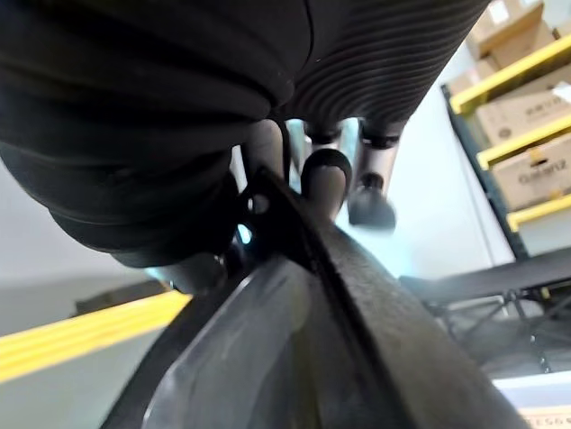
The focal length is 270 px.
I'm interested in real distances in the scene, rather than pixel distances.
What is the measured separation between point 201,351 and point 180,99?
6.7 cm

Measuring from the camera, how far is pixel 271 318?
7.1cm

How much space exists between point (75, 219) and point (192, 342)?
45mm

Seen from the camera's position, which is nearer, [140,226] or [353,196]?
[140,226]

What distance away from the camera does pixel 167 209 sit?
0.067 metres

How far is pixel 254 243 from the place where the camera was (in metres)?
0.088

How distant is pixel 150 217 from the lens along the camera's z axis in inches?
2.66

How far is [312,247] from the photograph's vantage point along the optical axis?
0.067 m

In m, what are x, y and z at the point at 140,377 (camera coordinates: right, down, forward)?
(-0.041, 0.046, 0.074)

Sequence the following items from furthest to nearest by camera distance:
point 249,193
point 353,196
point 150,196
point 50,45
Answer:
point 353,196 > point 249,193 > point 150,196 > point 50,45

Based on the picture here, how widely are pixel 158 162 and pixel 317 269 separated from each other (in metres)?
0.042

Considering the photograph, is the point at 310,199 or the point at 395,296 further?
the point at 310,199

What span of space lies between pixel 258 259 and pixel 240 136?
0.122 feet

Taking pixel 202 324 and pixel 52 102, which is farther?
pixel 202 324

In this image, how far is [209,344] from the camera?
0.078 meters

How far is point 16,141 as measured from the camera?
1.80 inches

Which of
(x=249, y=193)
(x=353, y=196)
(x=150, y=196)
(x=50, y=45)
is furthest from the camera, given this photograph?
(x=353, y=196)

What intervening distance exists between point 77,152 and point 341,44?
0.214ft

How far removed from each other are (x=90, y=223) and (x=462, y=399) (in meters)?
0.082

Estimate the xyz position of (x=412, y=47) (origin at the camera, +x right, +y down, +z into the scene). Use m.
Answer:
(0.034, -0.045, 0.076)

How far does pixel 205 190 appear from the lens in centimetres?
7.0

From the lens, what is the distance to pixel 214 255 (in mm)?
85

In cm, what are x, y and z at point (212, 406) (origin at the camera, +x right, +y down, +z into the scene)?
(-1.9, 5.1, 7.0)
